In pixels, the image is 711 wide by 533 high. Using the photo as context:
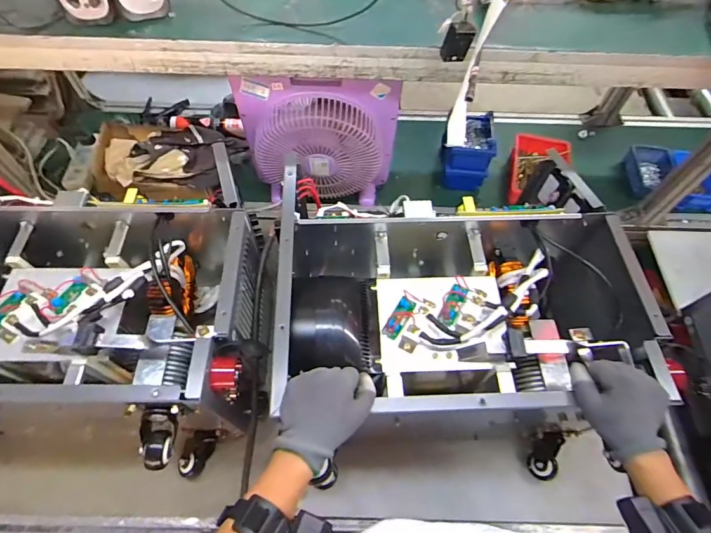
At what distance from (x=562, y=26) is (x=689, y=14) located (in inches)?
8.97

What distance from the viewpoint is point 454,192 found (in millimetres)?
1054

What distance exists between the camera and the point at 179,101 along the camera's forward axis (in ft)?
3.894

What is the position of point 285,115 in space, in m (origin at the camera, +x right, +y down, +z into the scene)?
(-0.134, -0.290, 0.793)

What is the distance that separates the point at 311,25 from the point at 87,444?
0.818 m

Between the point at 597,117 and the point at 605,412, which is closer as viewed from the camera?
the point at 605,412

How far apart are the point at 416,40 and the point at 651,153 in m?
0.856

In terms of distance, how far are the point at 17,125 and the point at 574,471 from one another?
1.463 metres

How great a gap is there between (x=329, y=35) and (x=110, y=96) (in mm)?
827

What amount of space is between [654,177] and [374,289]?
929 mm

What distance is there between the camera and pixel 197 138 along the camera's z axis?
1012 mm

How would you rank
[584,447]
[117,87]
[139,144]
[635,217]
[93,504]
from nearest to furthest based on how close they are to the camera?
[93,504], [584,447], [139,144], [635,217], [117,87]

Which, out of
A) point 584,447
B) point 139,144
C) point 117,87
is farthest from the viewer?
point 117,87

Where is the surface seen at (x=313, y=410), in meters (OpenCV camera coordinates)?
(-0.049, 0.166, 0.478)

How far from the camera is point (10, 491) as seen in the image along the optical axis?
692mm

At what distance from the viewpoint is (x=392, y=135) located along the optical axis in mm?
886

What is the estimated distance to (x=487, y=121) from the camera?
1.019 metres

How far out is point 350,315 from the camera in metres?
0.658

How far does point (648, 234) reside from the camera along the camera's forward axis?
3.488 ft

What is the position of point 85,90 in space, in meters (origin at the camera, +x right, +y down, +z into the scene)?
(-0.744, -0.485, 1.143)

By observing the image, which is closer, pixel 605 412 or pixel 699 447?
pixel 605 412

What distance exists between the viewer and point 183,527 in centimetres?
68.0

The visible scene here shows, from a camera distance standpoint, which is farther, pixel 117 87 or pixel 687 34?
pixel 117 87
